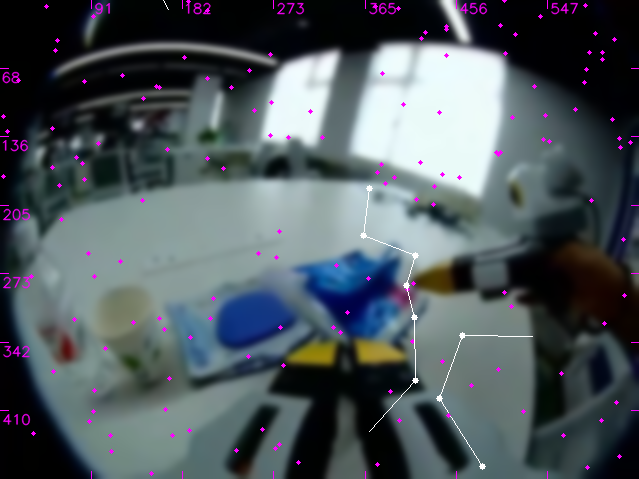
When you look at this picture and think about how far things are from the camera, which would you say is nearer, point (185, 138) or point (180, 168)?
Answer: Point (180, 168)
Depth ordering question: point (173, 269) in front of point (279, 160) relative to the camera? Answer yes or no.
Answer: Yes
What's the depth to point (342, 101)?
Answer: 2.64 meters
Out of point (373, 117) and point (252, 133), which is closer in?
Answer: Point (373, 117)
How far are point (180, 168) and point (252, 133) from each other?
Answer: 2.45 meters
